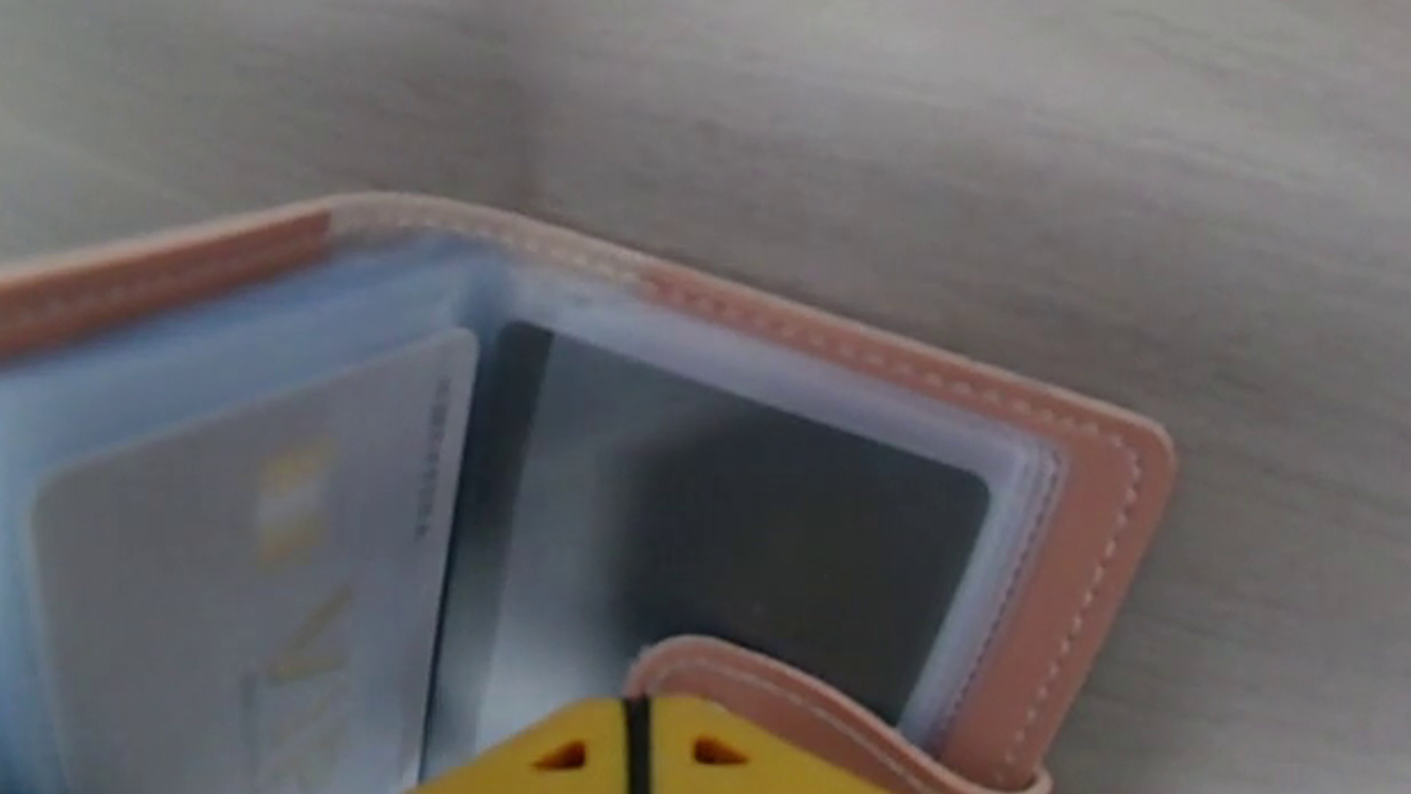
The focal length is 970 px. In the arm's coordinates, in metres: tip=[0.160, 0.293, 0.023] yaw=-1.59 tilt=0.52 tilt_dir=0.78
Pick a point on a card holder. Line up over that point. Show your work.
Card holder: pixel (51, 449)
Spot straight below the gripper: (727, 675)
Gap right in the picture ≈ -0.029 m
Gap up in the picture ≈ 0.040 m
Picture right, in the arm's axes = (cos(yaw), sin(yaw)) = (cos(-1.59), sin(-1.59)) = (-0.019, -1.000)
Picture up, in the arm's axes = (-sin(yaw), cos(yaw)) = (1.000, -0.019)
Move = gap right · picture right + gap up · picture up = -0.029 · (-0.019, -1.000) + 0.040 · (1.000, -0.019) = (0.041, 0.028) m
Target = tip + move = (0.160, 0.293) + (0.041, 0.028) = (0.201, 0.321) m
Length of the move = √(0.041² + 0.028²) = 0.050 m
Already lined up (within 0.02 m)? 0.050 ≥ 0.02, so no
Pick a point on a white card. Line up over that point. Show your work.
White card: pixel (243, 566)
Spot straight below the gripper: (727, 675)
Gap right in the picture ≈ -0.031 m
Gap up in the picture ≈ 0.024 m
Picture right, in the arm's axes = (cos(yaw), sin(yaw)) = (cos(-1.59), sin(-1.59)) = (-0.019, -1.000)
Picture up, in the arm's axes = (-sin(yaw), cos(yaw)) = (1.000, -0.019)
Move = gap right · picture right + gap up · picture up = -0.031 · (-0.019, -1.000) + 0.024 · (1.000, -0.019) = (0.025, 0.031) m
Target = tip + move = (0.160, 0.293) + (0.025, 0.031) = (0.185, 0.324) m
Length of the move = √(0.025² + 0.031²) = 0.040 m
Already lined up (within 0.02 m)? 0.040 ≥ 0.02, so no
